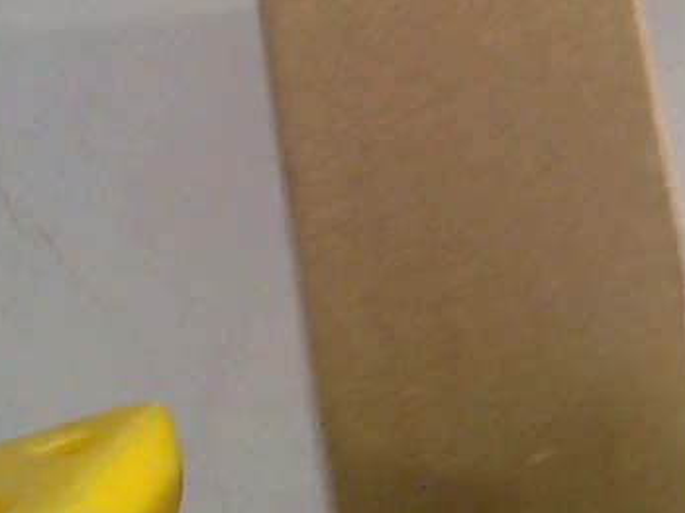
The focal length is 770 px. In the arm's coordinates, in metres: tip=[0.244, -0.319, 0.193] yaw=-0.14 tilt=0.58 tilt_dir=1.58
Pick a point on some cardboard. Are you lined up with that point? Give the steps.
Cardboard: pixel (475, 166)
Spot straight below the gripper: (445, 428)
Gap right in the picture ≈ 0.004 m
Gap up in the picture ≈ 0.034 m
Picture right, in the arm's axes = (cos(yaw), sin(yaw)) = (cos(-0.14), sin(-0.14)) = (0.990, -0.140)
Picture up, in the arm's axes = (-sin(yaw), cos(yaw)) = (0.140, 0.990)
Move = gap right × picture right + gap up × picture up = 0.004 × (0.990, -0.140) + 0.034 × (0.140, 0.990) = (0.009, 0.033) m
New position = tip + move = (0.244, -0.319) + (0.009, 0.033) = (0.253, -0.286) m
Length of the move = √(0.009² + 0.033²) = 0.034 m
Lined up (within 0.02 m)? 0.034 ≥ 0.02, so no
